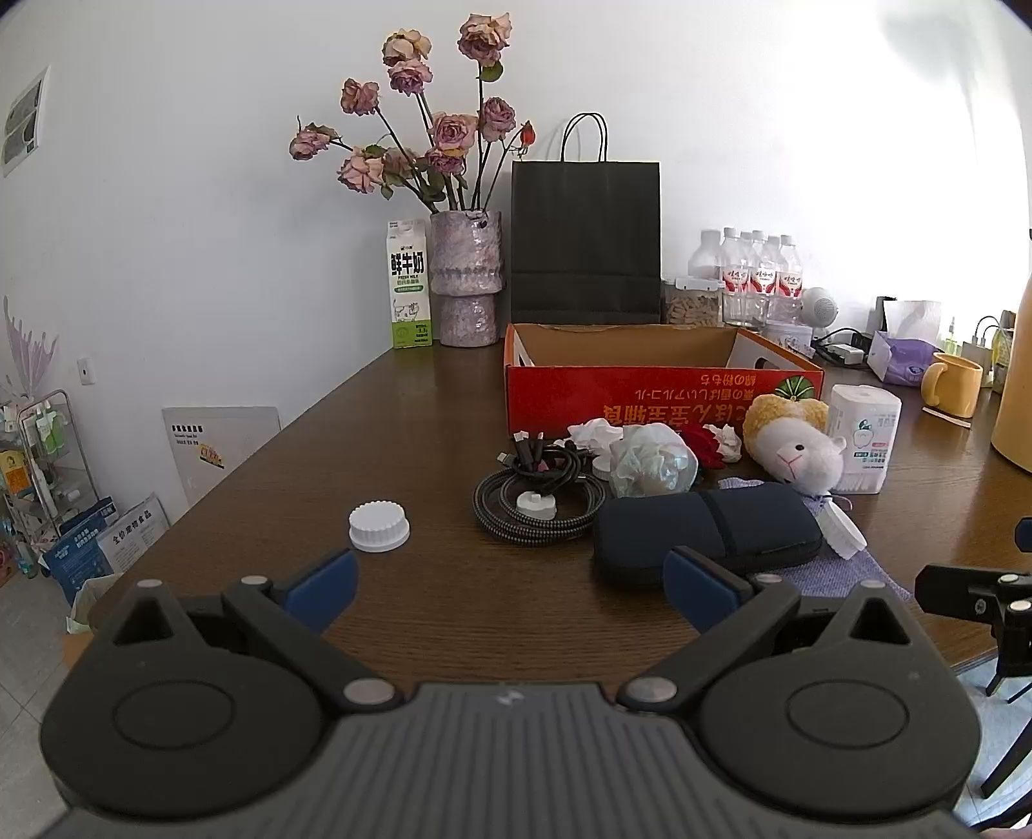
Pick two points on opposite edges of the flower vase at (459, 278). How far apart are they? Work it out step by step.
Real size: about 12.5 cm
Endpoints: (430, 280), (501, 277)
Size in pixels = sqrt((501 - 430)^2 + (280 - 277)^2) = 71 px
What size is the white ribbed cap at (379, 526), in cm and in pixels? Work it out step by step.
Real size: about 3.9 cm
Endpoints: (349, 526), (409, 526)
Size in pixels = 409 - 349 = 60 px
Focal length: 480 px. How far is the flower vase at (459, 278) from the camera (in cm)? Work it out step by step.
Depth = focal length * real size / size in pixels = 480 * 12.5 / 71 = 84.5 cm
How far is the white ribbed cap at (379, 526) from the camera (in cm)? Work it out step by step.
Depth = focal length * real size / size in pixels = 480 * 3.9 / 60 = 31.2 cm
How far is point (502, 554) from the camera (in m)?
0.29
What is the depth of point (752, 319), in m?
0.78
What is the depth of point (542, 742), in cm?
4.9
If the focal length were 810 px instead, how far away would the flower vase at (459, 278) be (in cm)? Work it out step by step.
Depth = focal length * real size / size in pixels = 810 * 12.5 / 71 = 142.6 cm
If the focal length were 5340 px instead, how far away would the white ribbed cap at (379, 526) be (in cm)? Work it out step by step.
Depth = focal length * real size / size in pixels = 5340 * 3.9 / 60 = 347.1 cm
